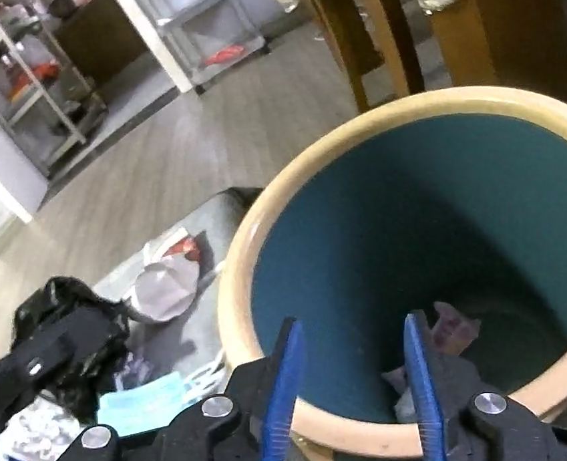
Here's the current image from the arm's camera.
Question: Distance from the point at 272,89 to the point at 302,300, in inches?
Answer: That's roughly 39.6 inches.

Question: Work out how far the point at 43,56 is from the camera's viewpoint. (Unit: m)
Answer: 2.163 meters, roughly.

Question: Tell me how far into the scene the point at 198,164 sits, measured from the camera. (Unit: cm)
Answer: It's roughly 110.8 centimeters from the lens.

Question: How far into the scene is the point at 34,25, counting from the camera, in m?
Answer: Looks like 2.073 meters.

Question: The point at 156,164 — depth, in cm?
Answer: Looks like 129.6 centimeters.

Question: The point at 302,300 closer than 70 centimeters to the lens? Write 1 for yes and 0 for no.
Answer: 1

